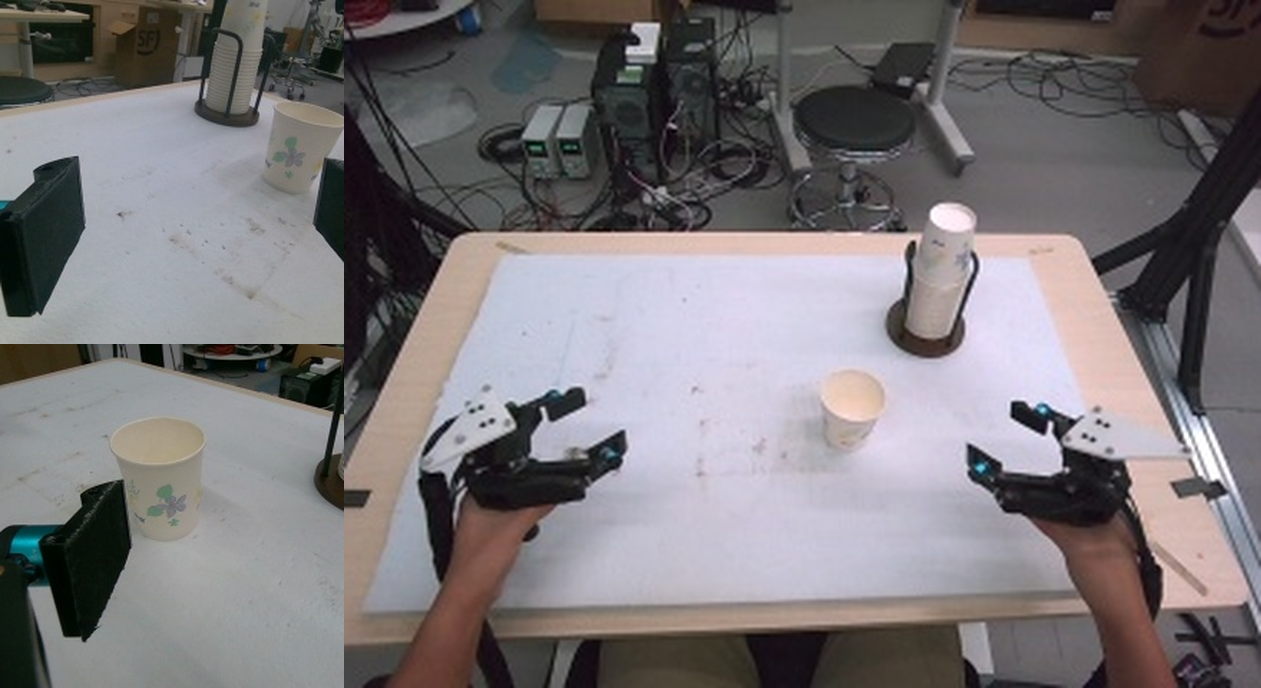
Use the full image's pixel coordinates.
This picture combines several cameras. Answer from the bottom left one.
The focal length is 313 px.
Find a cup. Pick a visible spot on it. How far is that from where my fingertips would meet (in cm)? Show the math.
Where the fingertips would meet: pixel (239, 534), depth ≈ 11.2 cm
Cup: pixel (159, 476), depth ≈ 21.2 cm
Forward = object depth − fingertip depth = 21.2 − 11.2 = 10.0 cm
Right of the fingertips ≈ -4.6 cm
Down from the fingertips ≈ -3.3 cm
Straight-line distance = √(forward² + right² + down²) = √(10.0² + (-4.6)² + (-3.3)²) = 11.5 cm
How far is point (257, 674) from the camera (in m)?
0.178
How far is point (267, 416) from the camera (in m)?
0.455
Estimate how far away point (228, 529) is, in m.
0.271
